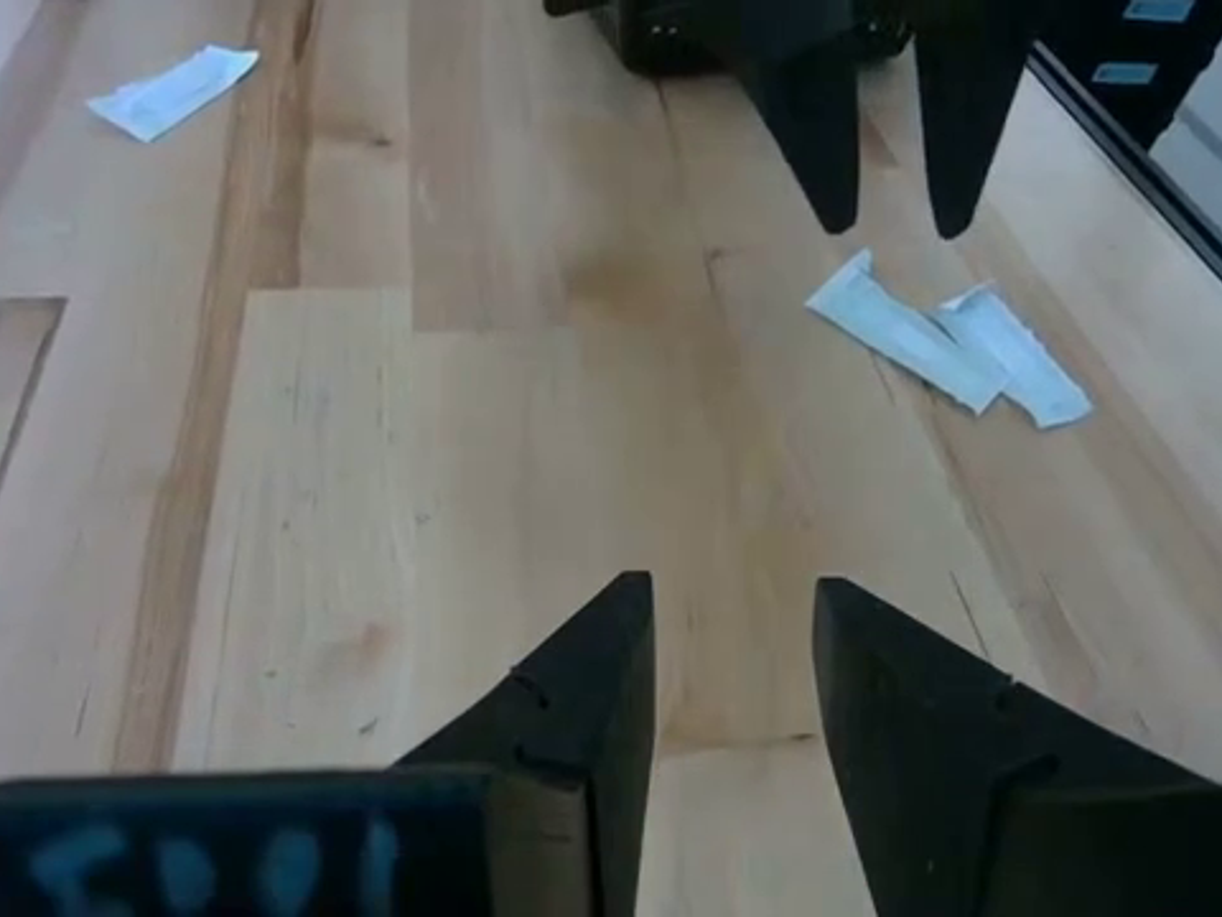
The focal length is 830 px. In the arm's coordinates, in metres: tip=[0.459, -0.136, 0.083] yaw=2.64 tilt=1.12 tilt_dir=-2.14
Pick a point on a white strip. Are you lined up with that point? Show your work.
White strip: pixel (154, 103)
Where the gripper would land if lowered straight down: (674, 800)
Gap right in the image ≈ -0.176 m
Gap up in the image ≈ 0.211 m
Image right, in the arm's axes = (cos(yaw), sin(yaw)) = (cos(2.64), sin(2.64)) = (-0.877, 0.481)
Image up, in the arm's axes = (-sin(yaw), cos(yaw)) = (-0.481, -0.877)
Move = gap right * image right + gap up * image up = -0.176 * (-0.877, 0.481) + 0.211 * (-0.481, -0.877) = (0.053, -0.270) m
New position = tip + move = (0.459, -0.136) + (0.053, -0.270) = (0.512, -0.406) m
Length of the move = sqrt(0.053^2 + (-0.270)^2) = 0.275 m
Lined up (within 0.02 m)? 0.275 >= 0.02, so no
